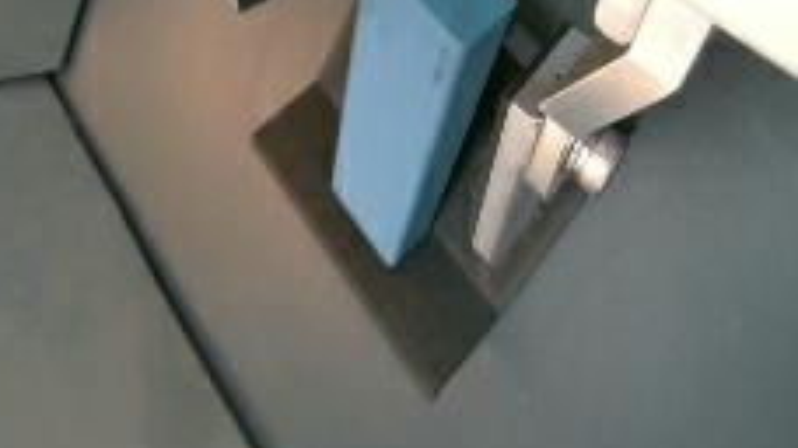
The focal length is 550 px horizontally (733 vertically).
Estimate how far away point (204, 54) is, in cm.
31.8
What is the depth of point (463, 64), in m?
0.153
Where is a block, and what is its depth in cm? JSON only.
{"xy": [432, 22], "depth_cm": 15.3}
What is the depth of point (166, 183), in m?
0.344
